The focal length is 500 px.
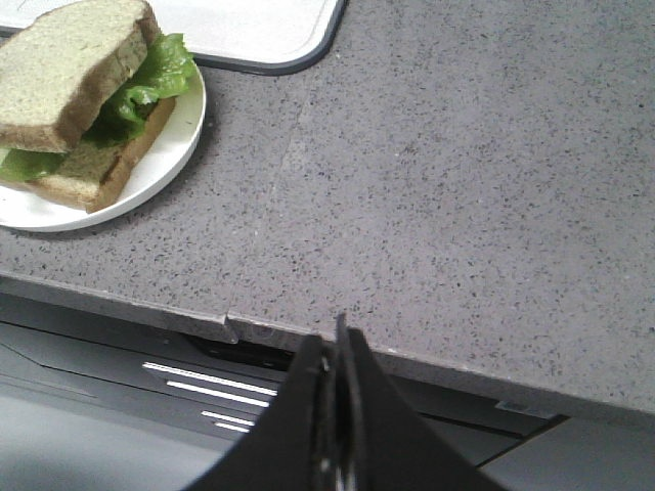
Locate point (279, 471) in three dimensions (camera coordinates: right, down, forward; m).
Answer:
(-0.006, 0.030, 0.065)

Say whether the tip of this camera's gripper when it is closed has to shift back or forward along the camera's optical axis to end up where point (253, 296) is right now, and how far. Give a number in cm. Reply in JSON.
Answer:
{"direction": "forward", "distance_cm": 18.0}

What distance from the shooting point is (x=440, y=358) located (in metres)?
0.27

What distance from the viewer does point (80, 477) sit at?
1070 mm

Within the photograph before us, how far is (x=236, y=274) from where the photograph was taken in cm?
30.4

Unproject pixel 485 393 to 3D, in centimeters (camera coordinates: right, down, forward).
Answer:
(9.0, 8.9, 28.3)

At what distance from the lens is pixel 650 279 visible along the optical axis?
0.952 ft

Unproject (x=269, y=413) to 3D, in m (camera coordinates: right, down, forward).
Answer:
(-0.009, 0.029, 0.080)

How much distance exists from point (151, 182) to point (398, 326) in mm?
174

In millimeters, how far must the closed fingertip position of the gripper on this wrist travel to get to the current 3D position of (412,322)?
174

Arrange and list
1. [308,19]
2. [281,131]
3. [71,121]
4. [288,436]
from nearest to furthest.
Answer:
[288,436]
[71,121]
[281,131]
[308,19]

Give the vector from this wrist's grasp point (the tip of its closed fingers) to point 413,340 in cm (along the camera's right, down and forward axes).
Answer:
(4.7, 2.7, 16.2)

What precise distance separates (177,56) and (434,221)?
204mm

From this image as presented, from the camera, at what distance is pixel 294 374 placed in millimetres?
92

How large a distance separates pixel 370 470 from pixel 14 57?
365 millimetres

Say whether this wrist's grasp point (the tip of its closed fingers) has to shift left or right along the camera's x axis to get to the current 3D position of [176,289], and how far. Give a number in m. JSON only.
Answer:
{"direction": "left", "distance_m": 0.091}

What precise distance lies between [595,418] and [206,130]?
0.30 meters

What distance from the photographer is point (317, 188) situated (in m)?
0.34

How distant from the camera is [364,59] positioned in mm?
397

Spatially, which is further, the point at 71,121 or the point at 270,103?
the point at 270,103

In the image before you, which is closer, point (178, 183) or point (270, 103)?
point (178, 183)

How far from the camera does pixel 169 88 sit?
0.33 metres

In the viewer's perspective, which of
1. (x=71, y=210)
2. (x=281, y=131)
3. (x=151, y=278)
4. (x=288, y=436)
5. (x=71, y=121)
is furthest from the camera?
(x=281, y=131)

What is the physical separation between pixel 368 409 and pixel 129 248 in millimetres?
271

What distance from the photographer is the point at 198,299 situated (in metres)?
0.30

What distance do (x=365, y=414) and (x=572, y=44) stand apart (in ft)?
1.33

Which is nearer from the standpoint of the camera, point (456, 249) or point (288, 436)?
point (288, 436)
